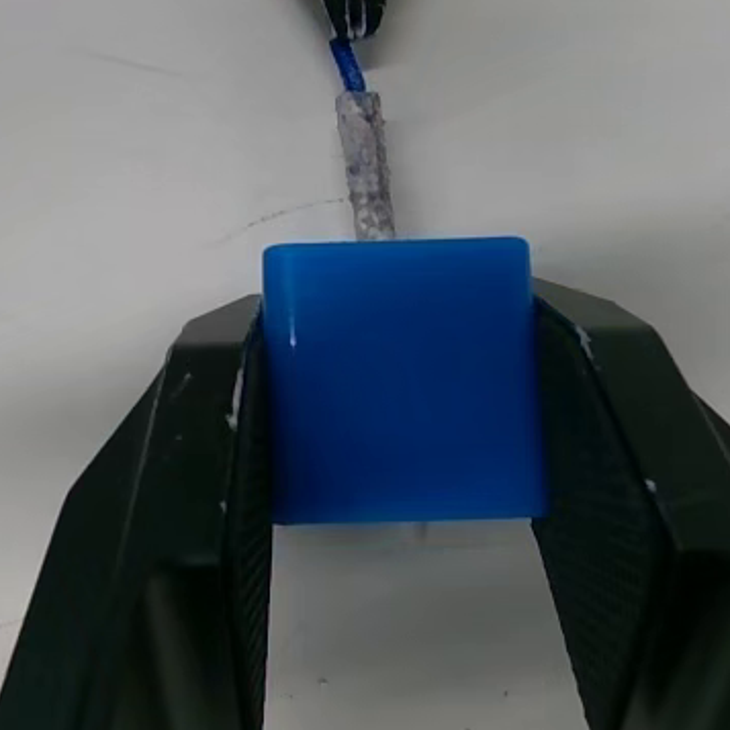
Could you tell me the width of the blue cube at (401,360)?
(A) 0.01 m (B) 0.03 m
Answer: B
